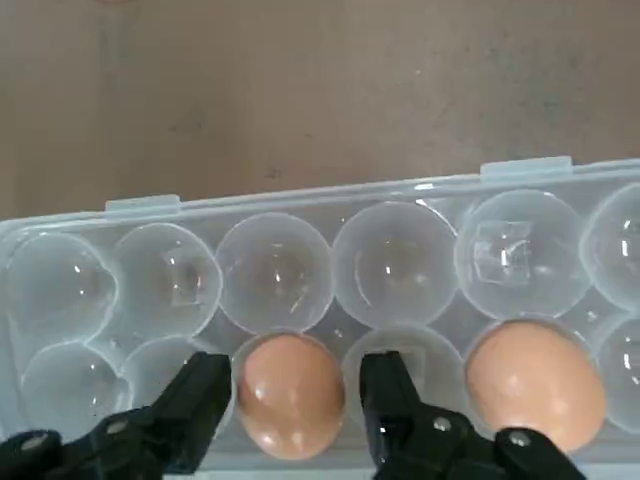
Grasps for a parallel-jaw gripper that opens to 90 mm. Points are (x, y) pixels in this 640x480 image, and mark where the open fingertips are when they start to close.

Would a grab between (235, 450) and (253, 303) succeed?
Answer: No

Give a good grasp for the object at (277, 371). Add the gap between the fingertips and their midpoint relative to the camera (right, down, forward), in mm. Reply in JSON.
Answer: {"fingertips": [[221, 352], [370, 422]], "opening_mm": 66, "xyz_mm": [-11, 57, 154]}

